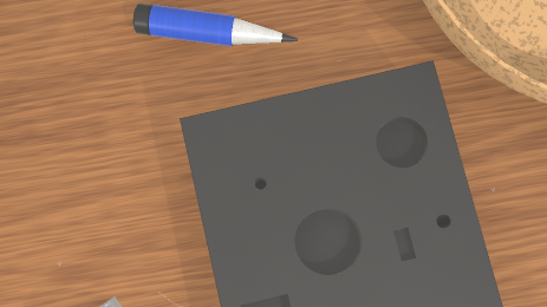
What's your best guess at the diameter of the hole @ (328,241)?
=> 0.030 m
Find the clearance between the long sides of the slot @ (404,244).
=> 0.007 m
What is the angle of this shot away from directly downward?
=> 11°
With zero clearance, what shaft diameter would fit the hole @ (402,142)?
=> 0.023 m
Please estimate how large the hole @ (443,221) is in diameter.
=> 0.006 m
